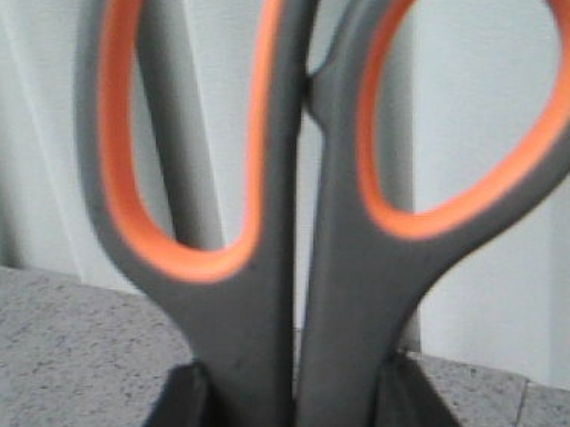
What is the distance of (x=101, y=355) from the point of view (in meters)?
0.432

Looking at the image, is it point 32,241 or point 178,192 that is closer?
point 178,192

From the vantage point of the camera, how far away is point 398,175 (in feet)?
1.273

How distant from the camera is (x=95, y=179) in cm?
10.9

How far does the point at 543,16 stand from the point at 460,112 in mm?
58

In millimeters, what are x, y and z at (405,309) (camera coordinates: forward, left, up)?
(108, -17, -14)

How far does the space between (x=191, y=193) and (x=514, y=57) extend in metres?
0.227

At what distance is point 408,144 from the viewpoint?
0.374m

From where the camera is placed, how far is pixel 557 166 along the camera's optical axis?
105 mm

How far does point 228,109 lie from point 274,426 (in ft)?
1.013

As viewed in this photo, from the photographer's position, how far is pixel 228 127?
41.3 centimetres

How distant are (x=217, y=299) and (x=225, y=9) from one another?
0.294 metres

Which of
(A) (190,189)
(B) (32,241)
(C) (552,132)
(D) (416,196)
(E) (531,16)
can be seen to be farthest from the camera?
(B) (32,241)

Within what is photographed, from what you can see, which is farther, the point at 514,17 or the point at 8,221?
the point at 8,221

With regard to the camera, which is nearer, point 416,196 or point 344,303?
point 344,303

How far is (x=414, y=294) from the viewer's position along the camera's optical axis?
108 millimetres

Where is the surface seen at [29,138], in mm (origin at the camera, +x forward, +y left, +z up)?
(515, 174, 51)

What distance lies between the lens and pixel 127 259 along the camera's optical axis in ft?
0.360

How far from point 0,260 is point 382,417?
51.9cm

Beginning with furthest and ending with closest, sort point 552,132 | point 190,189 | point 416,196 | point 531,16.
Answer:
point 190,189
point 416,196
point 531,16
point 552,132

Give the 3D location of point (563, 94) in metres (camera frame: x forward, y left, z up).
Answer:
(0.106, -0.039, 0.017)

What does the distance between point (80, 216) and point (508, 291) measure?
10.60 inches

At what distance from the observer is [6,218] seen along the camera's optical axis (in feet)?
1.854
